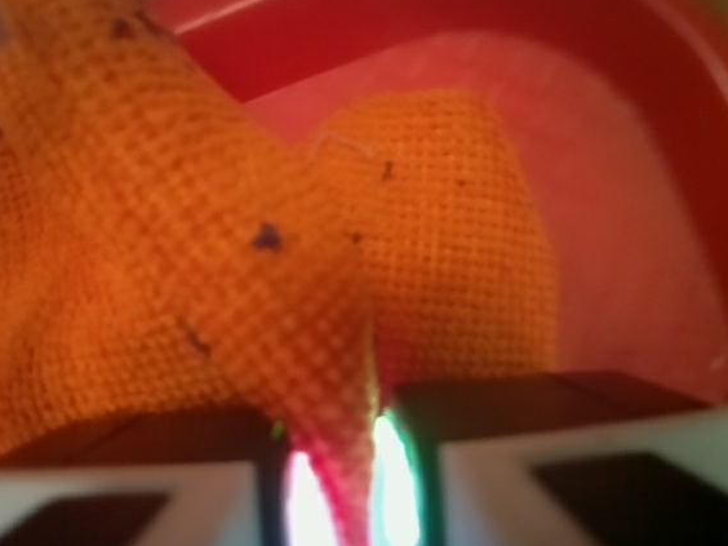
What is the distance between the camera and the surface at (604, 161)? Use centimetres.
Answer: 8.0 centimeters.
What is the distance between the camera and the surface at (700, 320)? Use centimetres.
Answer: 7.7 centimeters.
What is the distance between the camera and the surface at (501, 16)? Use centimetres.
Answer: 7.9 centimeters.
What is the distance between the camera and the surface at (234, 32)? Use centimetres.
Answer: 7.2 centimeters.
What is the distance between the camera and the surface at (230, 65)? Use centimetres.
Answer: 7.6 centimeters.
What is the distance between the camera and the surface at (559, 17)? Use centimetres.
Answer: 7.8 centimeters.
